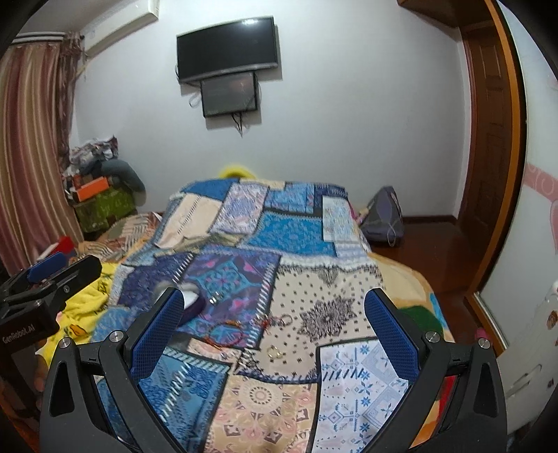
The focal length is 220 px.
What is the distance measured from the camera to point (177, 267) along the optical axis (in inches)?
18.36

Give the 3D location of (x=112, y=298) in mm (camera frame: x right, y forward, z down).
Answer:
(-432, 445, 186)

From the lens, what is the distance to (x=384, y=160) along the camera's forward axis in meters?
1.471

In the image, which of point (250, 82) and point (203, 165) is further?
point (203, 165)

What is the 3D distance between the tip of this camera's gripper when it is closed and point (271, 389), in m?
0.211

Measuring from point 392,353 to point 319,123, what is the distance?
5.157 ft

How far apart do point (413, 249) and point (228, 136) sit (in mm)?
1645

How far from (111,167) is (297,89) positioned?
1540mm

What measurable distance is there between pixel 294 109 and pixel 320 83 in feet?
0.931

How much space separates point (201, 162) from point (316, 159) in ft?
2.912

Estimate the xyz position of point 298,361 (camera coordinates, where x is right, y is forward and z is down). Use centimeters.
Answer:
(3.8, 26.8, 19.0)

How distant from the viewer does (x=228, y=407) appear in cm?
20.3

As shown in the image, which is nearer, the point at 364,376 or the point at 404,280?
the point at 364,376

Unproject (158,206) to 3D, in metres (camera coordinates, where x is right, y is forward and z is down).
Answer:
(-1.034, 1.769, -0.215)

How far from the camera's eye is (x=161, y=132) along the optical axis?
1.448 metres

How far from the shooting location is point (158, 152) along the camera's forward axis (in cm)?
152.4

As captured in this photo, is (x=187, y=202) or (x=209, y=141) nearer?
(x=187, y=202)

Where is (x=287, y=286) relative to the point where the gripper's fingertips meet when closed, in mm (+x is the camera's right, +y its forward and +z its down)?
(29, 280, 74)

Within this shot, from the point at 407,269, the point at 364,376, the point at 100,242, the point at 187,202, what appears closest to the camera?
the point at 364,376

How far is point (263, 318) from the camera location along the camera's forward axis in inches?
14.34

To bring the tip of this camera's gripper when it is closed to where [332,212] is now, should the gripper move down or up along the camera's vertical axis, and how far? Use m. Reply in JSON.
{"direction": "up", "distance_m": 0.106}

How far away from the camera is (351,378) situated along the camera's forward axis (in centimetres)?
21.3

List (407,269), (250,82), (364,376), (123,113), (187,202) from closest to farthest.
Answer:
(364,376), (407,269), (187,202), (250,82), (123,113)

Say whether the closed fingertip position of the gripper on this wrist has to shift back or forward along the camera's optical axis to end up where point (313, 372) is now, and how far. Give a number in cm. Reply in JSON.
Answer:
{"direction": "forward", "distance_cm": 11.7}

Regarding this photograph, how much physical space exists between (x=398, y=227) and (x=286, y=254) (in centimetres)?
119.5

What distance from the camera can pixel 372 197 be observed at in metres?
1.632

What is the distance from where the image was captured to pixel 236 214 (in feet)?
2.664
